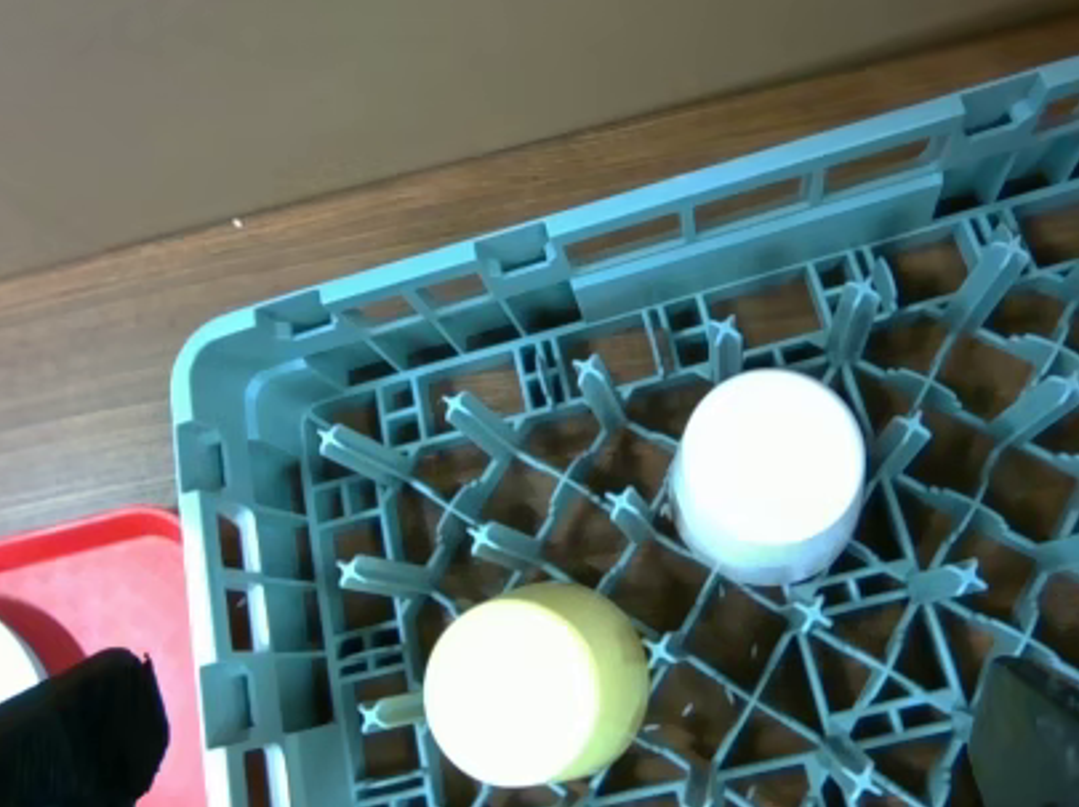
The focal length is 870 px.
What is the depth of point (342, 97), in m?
0.41
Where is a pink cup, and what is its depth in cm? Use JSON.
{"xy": [765, 478], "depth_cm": 27.4}
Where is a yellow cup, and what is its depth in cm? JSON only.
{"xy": [534, 683], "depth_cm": 27.0}
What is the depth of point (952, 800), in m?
0.33
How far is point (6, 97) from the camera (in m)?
0.37
